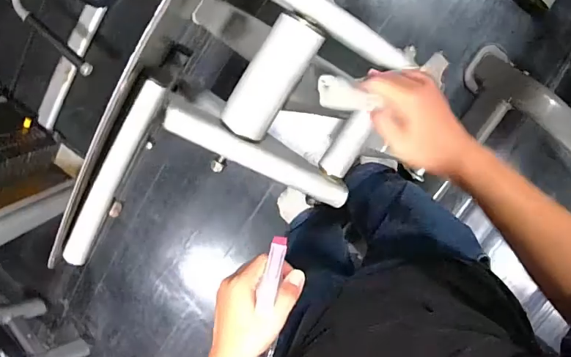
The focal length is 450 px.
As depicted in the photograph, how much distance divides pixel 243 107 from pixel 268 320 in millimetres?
238

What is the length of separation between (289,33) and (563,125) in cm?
95.2

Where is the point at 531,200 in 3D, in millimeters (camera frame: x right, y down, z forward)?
(231, 23, 380)

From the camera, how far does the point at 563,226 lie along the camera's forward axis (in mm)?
348

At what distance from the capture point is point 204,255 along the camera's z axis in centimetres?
146.7

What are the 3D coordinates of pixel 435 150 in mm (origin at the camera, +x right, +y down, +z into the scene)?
(149, -27, 431)

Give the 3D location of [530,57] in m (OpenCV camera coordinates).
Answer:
(0.736, -0.357, 1.173)

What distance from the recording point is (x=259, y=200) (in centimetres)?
139.2

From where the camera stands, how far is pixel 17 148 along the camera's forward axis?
1189 millimetres

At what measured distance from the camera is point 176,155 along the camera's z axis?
56.21 inches

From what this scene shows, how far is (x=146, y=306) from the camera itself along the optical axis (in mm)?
1552

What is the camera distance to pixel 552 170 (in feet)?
3.813

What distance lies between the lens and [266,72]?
1.633ft

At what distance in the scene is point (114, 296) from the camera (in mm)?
1564
